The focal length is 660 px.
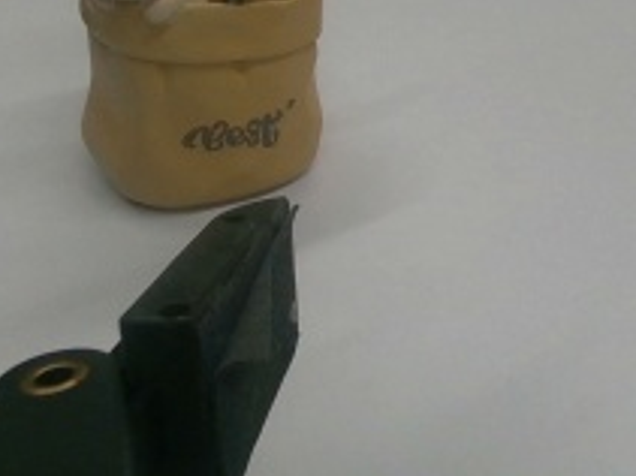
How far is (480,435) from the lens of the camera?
18.4cm

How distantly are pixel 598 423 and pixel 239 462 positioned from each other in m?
0.14

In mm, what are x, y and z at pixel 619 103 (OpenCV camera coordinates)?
(159, -71, 323)

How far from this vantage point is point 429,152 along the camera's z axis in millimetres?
283

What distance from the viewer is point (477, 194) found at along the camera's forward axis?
0.26 m

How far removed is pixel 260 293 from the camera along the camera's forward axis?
85 mm

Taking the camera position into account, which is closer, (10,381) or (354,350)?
(10,381)

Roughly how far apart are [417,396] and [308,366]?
34mm

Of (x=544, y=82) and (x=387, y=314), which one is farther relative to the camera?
(x=544, y=82)

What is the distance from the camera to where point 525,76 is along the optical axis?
0.34m

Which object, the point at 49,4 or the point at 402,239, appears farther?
the point at 49,4

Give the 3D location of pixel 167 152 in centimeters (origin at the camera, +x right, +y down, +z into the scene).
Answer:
(-4.8, -2.8, 22.6)

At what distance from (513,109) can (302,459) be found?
20.7cm

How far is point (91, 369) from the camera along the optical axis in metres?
0.07

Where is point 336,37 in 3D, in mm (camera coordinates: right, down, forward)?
(11, -109, 356)

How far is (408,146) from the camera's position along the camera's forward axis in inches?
11.20

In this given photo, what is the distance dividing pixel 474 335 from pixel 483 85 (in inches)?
6.52

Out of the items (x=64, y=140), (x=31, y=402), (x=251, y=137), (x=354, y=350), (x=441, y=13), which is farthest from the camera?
(x=441, y=13)

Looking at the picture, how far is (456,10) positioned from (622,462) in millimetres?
298

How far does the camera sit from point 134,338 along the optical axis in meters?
0.07

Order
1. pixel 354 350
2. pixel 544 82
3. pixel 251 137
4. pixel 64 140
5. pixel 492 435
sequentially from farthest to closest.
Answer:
1. pixel 544 82
2. pixel 64 140
3. pixel 251 137
4. pixel 354 350
5. pixel 492 435

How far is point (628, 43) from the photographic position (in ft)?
1.23

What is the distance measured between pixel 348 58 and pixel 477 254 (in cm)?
14.9
